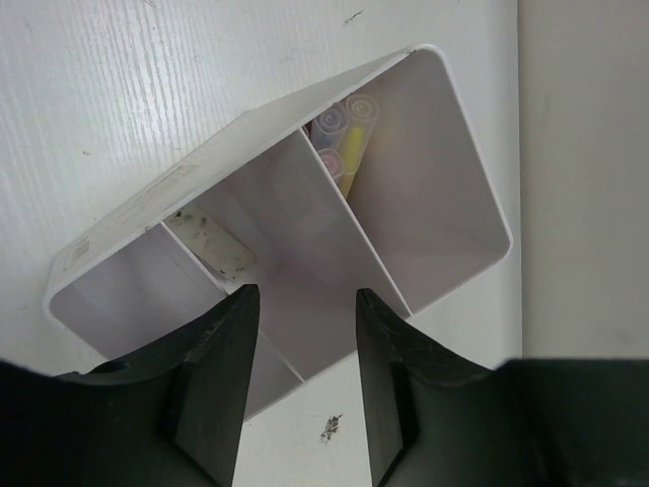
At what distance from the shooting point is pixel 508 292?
1.338ft

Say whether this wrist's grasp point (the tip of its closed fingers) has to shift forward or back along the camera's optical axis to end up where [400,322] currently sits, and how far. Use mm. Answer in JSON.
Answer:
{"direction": "back", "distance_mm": 43}

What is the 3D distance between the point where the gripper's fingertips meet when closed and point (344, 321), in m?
0.04

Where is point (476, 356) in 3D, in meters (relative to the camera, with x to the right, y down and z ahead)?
(0.156, 0.107, 0.395)

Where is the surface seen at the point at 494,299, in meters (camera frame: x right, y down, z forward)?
(0.175, 0.050, 0.397)

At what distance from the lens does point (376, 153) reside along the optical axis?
0.18 m

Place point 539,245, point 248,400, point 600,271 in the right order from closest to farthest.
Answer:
point 248,400, point 600,271, point 539,245

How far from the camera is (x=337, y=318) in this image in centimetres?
19.1

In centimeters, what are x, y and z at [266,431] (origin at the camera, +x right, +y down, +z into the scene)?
(-3.7, 12.6, 27.2)

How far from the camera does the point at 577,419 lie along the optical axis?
3.1cm

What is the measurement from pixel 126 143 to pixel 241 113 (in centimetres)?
6.6

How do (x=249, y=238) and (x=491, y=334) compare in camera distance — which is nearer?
(x=249, y=238)

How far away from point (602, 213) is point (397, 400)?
0.36 metres

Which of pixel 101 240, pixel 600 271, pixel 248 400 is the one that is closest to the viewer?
pixel 101 240

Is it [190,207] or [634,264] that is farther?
[634,264]

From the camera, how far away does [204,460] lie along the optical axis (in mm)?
82

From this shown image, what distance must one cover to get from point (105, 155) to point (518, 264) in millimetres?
383

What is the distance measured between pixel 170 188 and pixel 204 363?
3.78 inches

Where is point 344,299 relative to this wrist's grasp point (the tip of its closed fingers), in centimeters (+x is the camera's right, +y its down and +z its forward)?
(1.7, 0.7, 4.3)

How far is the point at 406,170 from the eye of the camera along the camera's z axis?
6.90 inches

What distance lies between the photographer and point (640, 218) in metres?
0.32

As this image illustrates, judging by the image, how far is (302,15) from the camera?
0.24m

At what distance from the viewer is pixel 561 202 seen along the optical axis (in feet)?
1.21

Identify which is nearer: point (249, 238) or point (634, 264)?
point (249, 238)

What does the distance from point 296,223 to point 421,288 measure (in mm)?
64

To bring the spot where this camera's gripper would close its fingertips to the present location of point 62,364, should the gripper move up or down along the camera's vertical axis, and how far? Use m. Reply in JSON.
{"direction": "down", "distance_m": 0.041}

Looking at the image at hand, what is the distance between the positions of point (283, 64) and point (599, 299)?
0.35 metres
